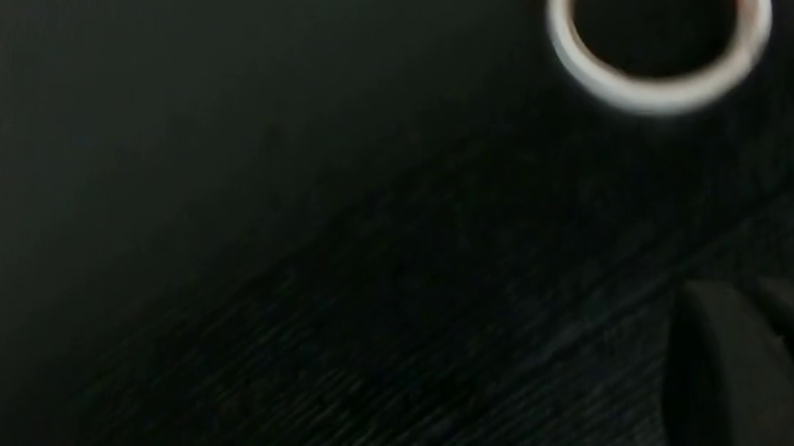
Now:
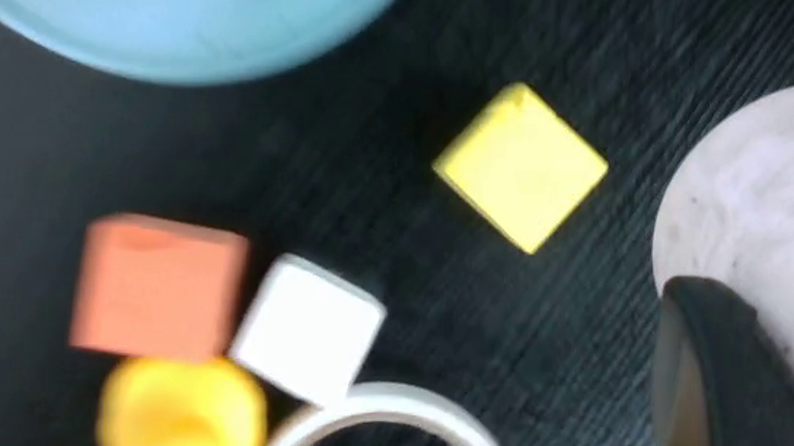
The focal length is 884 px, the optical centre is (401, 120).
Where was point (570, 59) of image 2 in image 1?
out of view
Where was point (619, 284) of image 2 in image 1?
out of view
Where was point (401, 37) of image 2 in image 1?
out of view
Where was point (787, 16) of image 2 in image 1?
out of view
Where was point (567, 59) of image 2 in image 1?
out of view
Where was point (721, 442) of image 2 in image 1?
on the gripper
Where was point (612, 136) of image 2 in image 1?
out of view
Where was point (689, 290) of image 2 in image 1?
on the gripper
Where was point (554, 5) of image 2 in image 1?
out of view
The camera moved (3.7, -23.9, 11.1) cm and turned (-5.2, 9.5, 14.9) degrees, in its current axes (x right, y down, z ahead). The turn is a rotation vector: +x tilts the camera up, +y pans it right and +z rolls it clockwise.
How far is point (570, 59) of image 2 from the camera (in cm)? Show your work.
In image 1: out of view, so can't triangulate
Depth ~ 31.4 cm
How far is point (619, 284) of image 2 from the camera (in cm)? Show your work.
In image 1: out of view, so can't triangulate
Depth ~ 30.8 cm
